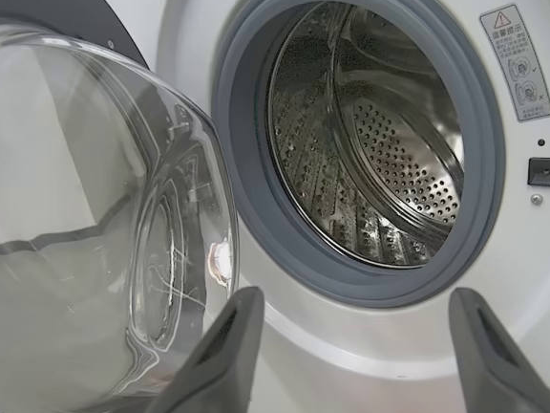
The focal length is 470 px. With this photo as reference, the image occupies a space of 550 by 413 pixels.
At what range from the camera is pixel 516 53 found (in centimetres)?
31.2

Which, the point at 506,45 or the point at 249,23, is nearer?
the point at 506,45

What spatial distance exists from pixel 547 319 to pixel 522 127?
0.154 m

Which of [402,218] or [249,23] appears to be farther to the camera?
[402,218]

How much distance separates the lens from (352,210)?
776 millimetres

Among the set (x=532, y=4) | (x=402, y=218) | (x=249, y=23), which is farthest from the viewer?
(x=402, y=218)

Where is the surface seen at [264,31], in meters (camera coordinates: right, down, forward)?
(-0.010, -0.169, 0.463)

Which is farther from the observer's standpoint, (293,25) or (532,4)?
(293,25)

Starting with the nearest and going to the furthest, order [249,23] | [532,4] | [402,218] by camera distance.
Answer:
[532,4] → [249,23] → [402,218]

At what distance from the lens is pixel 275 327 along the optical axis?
587 millimetres

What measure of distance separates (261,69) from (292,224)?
0.629 ft

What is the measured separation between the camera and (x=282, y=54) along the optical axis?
1.754ft

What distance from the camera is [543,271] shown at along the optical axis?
1.154 ft

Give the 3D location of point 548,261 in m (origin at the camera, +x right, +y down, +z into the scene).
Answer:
(0.217, 0.044, 0.346)

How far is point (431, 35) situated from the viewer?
0.345 m

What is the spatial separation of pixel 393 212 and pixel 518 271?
0.416 m

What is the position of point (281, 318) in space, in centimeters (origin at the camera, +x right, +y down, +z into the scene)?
(0.8, 14.3, 59.3)

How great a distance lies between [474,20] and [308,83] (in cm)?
40.5

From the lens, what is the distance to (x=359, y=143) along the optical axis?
0.793 m

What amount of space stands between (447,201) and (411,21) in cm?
45.9

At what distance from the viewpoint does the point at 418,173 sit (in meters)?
0.756

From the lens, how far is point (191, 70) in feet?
1.765

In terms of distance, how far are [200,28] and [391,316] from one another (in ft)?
1.189
